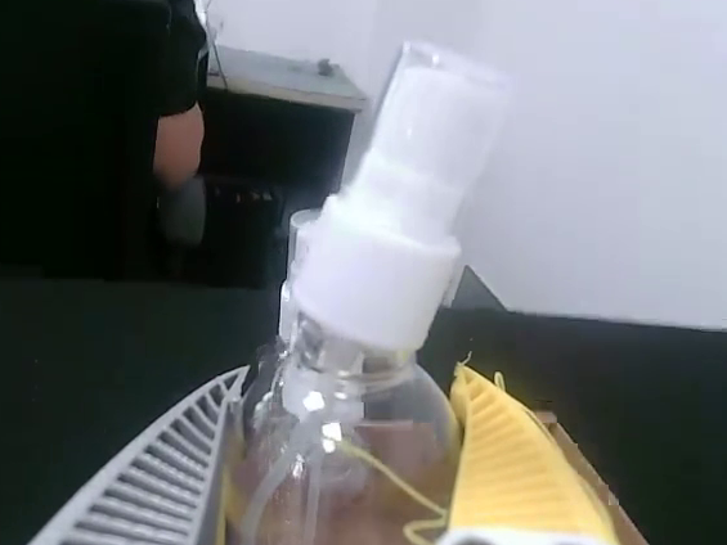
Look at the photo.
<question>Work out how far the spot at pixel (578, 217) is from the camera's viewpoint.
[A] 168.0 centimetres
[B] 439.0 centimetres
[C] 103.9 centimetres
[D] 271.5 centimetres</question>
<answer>C</answer>
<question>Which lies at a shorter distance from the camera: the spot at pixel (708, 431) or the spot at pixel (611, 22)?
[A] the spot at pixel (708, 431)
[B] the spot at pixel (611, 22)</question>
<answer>A</answer>
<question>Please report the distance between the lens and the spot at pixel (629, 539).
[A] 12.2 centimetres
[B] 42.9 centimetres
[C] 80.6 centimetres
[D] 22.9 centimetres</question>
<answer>D</answer>
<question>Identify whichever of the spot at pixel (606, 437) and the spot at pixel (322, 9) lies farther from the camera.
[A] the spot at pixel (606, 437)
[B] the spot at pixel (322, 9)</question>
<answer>B</answer>
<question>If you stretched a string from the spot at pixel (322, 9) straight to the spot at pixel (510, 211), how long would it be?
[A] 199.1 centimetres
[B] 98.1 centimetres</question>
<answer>B</answer>
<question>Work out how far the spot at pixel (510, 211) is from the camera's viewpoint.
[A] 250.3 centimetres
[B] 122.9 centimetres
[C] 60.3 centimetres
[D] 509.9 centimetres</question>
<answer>B</answer>
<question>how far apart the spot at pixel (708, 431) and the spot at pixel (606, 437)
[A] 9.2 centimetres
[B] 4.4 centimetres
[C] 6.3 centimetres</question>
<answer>A</answer>
